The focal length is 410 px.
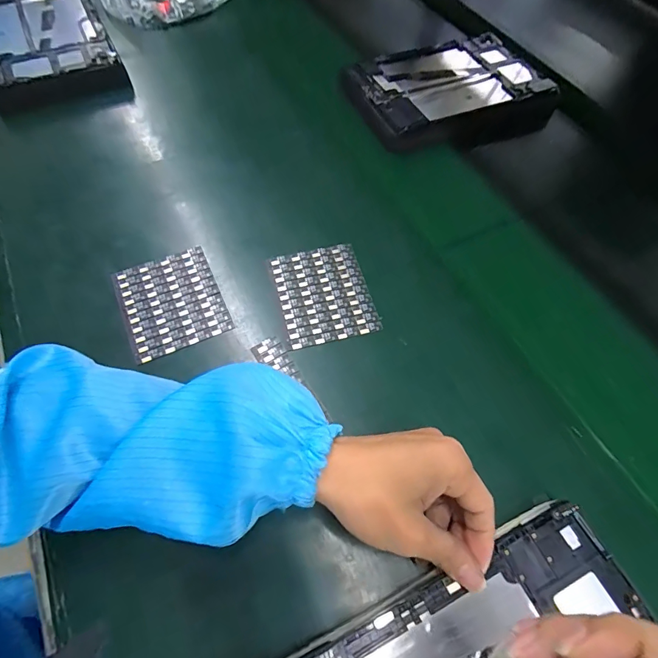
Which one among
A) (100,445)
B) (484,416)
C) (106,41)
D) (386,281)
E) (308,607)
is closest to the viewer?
(100,445)

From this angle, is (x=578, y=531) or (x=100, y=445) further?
(x=578, y=531)

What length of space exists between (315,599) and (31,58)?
63.3 centimetres

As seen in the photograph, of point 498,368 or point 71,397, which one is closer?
point 71,397

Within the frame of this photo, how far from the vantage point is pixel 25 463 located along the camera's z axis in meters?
0.233

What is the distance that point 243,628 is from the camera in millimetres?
256

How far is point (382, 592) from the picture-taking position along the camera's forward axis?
0.880 ft

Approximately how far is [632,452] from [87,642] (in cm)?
40.7

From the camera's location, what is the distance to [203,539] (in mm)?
221

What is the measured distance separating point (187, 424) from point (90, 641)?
15.2cm

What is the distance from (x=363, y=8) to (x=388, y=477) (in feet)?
3.049

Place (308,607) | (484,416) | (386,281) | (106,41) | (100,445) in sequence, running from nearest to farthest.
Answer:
(100,445) → (308,607) → (484,416) → (386,281) → (106,41)

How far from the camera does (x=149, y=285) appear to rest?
371 mm

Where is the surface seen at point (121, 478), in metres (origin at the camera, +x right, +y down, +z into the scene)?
(-0.114, 0.082, 0.227)

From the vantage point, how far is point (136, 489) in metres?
0.227

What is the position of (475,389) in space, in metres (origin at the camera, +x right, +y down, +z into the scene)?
(0.117, 0.049, 0.332)

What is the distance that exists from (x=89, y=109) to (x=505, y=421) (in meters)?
0.582

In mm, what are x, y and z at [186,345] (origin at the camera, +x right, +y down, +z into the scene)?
(-120, 14, 347)

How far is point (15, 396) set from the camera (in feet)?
0.787

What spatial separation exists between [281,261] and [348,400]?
0.147 meters

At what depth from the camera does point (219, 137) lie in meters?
0.450

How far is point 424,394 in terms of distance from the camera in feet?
1.070
